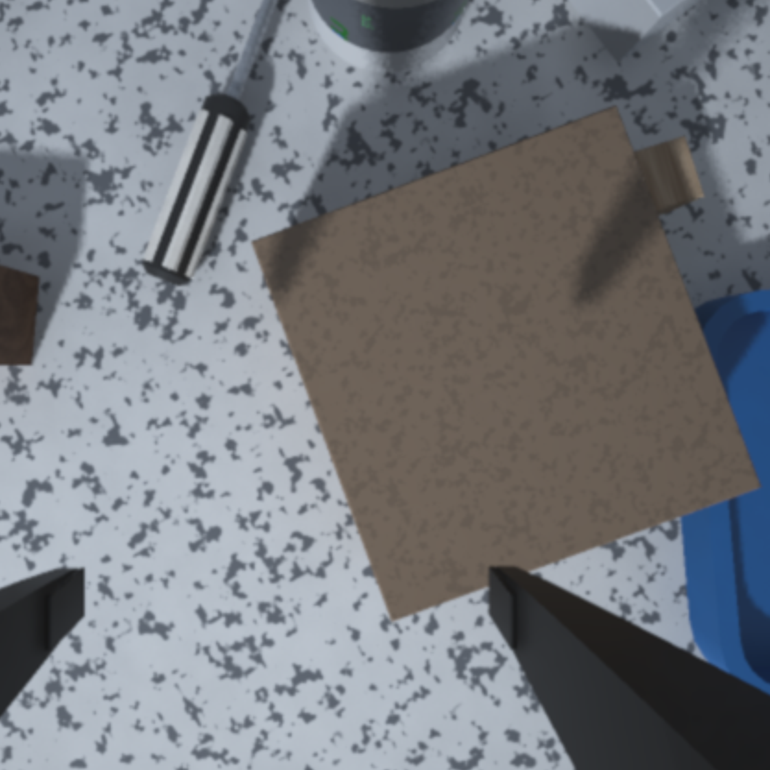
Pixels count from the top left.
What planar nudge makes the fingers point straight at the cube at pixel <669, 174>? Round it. Right 14 cm, then up 13 cm
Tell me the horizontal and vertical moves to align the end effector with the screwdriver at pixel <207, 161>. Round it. Left 4 cm, then up 13 cm
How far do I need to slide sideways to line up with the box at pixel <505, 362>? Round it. Right 7 cm
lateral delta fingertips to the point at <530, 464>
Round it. Right 8 cm
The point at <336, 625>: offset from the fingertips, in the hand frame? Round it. Right 1 cm, then down 6 cm, then forward 11 cm
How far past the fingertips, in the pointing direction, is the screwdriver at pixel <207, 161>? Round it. 9 cm
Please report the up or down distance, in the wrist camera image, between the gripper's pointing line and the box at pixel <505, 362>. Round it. Up 5 cm
